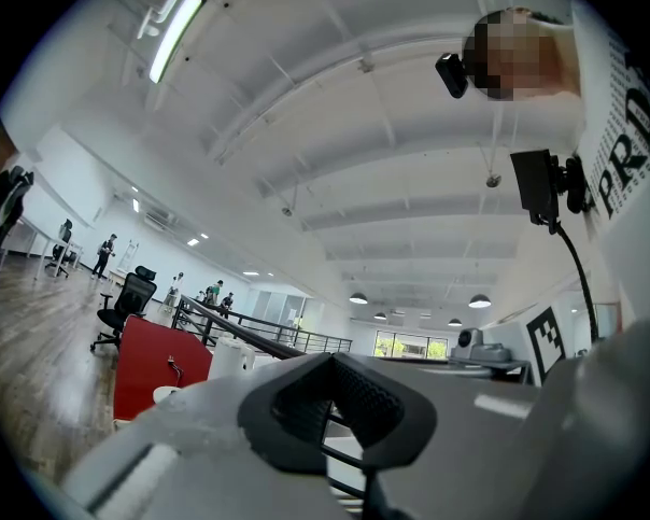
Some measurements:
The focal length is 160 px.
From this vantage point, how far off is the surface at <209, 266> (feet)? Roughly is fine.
18 ft
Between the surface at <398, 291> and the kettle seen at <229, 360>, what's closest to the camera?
The kettle seen at <229, 360>
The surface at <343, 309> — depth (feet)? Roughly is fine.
21 ft
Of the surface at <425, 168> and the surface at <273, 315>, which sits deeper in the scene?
The surface at <273, 315>
